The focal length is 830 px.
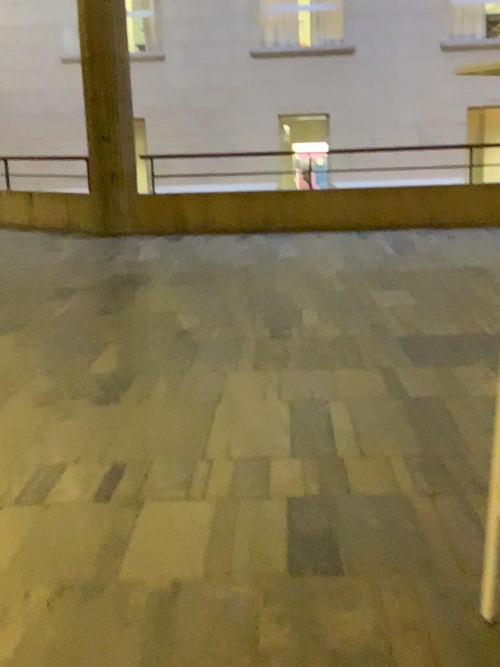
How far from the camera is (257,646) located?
179cm

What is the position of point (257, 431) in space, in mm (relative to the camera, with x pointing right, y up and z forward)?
(27, -358, 3063)

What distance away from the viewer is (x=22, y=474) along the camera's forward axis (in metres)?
2.76

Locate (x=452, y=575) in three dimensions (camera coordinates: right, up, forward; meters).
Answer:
(0.49, -0.59, 2.04)

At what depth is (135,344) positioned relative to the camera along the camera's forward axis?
440 centimetres

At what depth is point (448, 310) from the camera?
492 cm

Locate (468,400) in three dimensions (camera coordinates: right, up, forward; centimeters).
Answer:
(87, -26, 331)

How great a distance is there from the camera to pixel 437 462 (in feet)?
8.90

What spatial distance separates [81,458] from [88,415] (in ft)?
1.47

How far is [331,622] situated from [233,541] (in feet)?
1.52

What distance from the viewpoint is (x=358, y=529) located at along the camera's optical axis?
2297 mm

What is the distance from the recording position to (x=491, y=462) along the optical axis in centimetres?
176

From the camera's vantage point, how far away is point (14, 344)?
177 inches

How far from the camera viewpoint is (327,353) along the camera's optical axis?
4079 mm

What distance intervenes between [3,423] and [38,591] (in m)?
1.33
